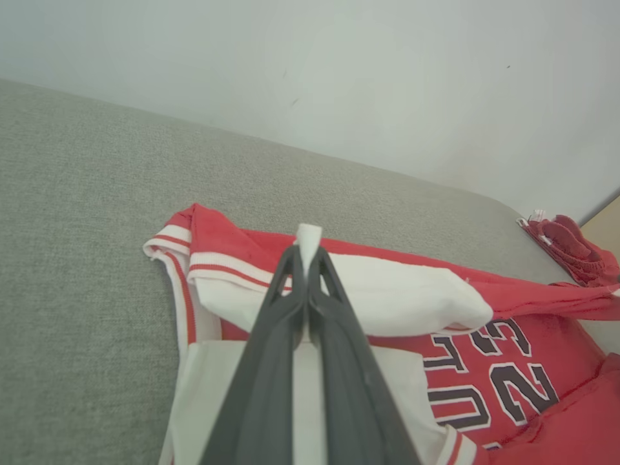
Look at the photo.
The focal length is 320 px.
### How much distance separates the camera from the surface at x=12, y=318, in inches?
I'd estimate 4.7 inches.

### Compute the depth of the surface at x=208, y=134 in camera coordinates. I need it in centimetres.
The surface at x=208, y=134 sits about 32.6 centimetres away.

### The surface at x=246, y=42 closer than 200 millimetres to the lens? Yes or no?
No.

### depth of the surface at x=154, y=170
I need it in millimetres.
Roughly 229 millimetres.

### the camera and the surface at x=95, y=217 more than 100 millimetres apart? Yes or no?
Yes.

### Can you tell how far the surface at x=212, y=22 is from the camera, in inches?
The surface at x=212, y=22 sits about 16.5 inches away.

